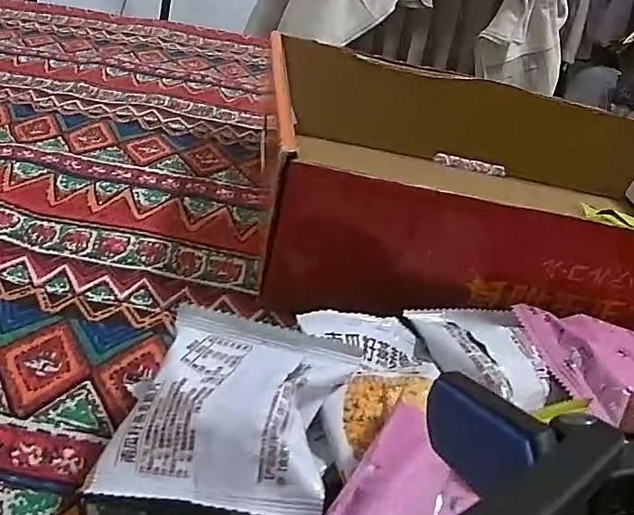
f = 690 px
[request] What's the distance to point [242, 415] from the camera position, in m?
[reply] 0.191 m
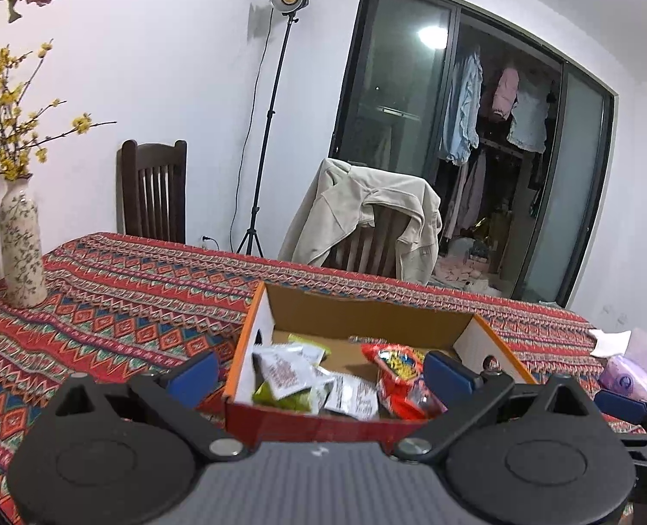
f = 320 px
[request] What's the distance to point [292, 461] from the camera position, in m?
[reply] 0.054 m
